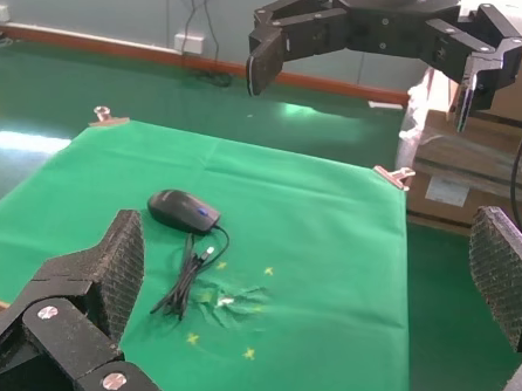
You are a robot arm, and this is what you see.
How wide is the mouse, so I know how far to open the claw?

54 mm.

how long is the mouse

102 mm.

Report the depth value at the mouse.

718 mm.

